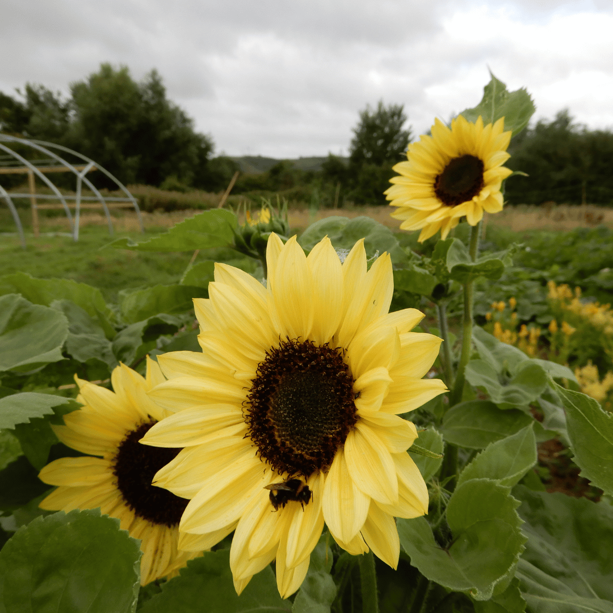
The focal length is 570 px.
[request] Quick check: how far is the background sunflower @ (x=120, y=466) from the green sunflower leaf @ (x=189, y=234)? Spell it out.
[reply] nineteen centimetres
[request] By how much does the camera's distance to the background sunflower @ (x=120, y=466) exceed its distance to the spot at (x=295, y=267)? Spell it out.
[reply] ten centimetres
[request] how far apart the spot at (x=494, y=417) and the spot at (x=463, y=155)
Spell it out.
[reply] twenty-eight centimetres
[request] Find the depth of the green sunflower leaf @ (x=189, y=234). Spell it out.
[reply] forty-six centimetres
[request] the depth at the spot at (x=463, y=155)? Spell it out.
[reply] fifty-eight centimetres
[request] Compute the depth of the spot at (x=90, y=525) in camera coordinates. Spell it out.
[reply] thirty-two centimetres
